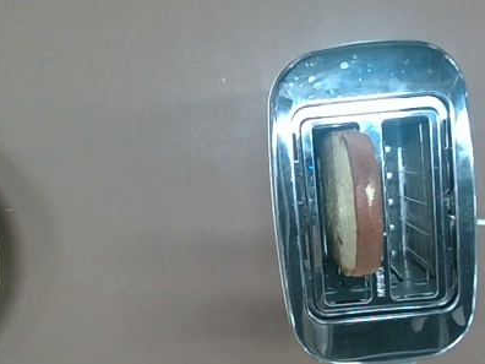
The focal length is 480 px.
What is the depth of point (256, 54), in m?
0.521
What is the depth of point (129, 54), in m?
0.523
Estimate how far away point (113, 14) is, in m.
0.517
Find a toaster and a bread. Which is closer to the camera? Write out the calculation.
Toaster: at (396, 91), depth ~ 34.8 cm
Bread: at (350, 164), depth ~ 31.2 cm
Depths: 31.2 < 34.8
Closer: bread
